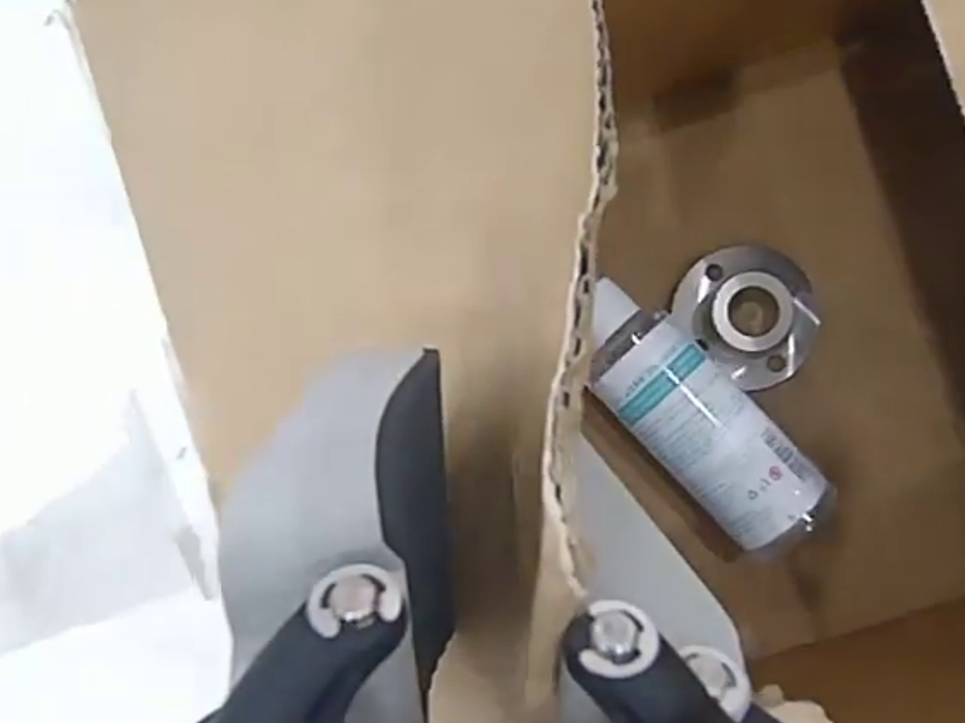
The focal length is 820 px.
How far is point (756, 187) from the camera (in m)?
0.320
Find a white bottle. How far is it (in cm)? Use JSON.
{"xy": [707, 424], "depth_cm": 28.4}
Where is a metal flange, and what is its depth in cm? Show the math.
Location: (741, 317)
Edges: (697, 259), (806, 359)
Span in pixels = √((806 - 697)² + (359 - 259)²) = 148 px
Actual span ≈ 5.2 cm
Distance from the camera = focal length × actual span / span in pixels = 820 × 5.2 / 148 = 28.8 cm
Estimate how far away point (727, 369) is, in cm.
29.2
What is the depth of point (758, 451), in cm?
28.1
